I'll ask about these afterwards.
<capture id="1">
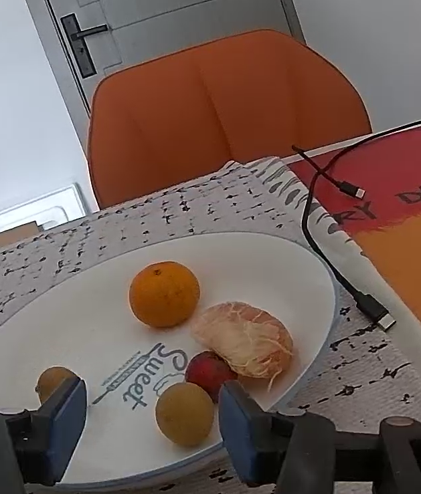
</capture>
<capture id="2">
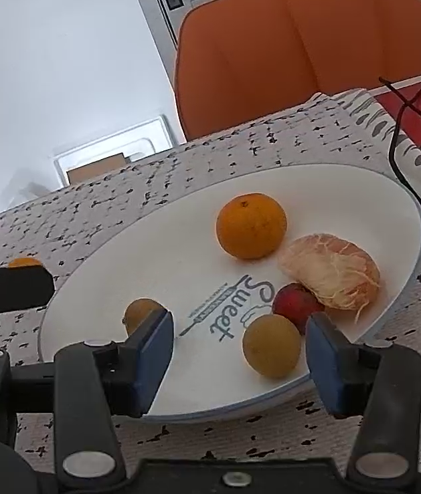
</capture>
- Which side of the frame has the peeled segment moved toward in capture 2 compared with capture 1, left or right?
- right
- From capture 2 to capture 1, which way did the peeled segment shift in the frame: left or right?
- left
